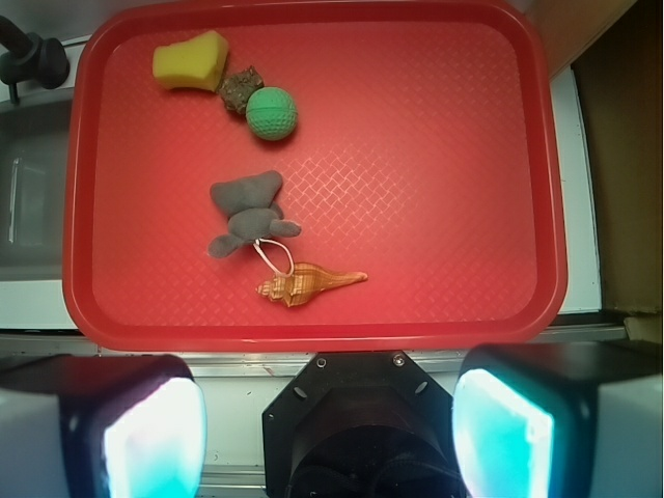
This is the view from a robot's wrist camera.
Q: How far is the spot at (255,295) from me, looking through this camera? Measure in cm. Tell me briefly.
A: It's 27.8 centimeters away.
Q: What is the depth value of the spot at (140,45)? Measure in cm. Tell me briefly.
A: That's 30.2 centimeters.
Q: Work out how far the spot at (25,59) is from the camera's viewpoint. Measure in cm. Tell me briefly.
A: The spot at (25,59) sits about 27.8 centimeters away.
